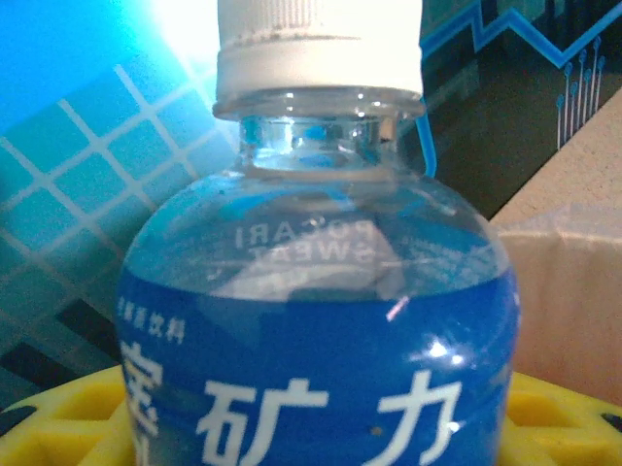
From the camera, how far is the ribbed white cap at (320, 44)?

2.4 inches

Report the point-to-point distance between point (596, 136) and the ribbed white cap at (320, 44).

27.7 inches

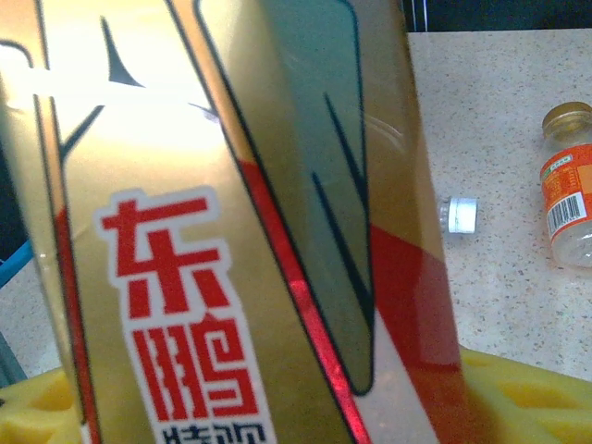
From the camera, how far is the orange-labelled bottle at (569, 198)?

10.4 inches

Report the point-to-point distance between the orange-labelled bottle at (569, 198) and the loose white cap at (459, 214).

3.0 inches

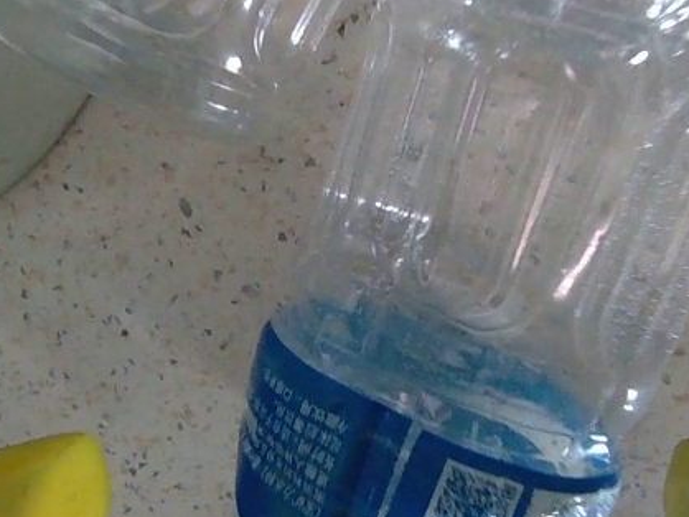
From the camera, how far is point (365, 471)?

3.4 inches

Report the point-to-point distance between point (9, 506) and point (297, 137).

4.1 inches

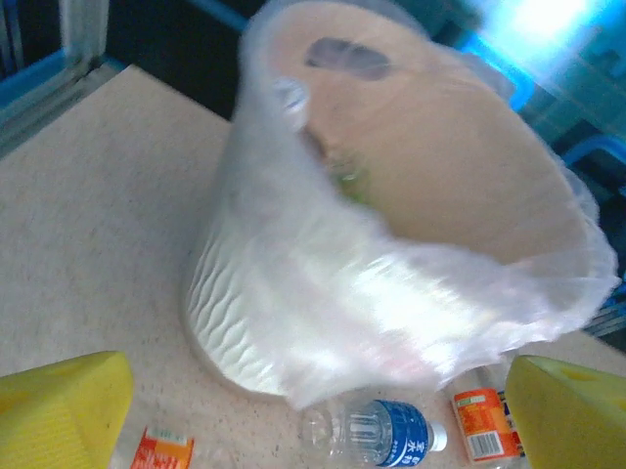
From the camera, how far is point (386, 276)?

5.1 inches

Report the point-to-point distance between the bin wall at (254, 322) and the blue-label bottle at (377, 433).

10.2 inches

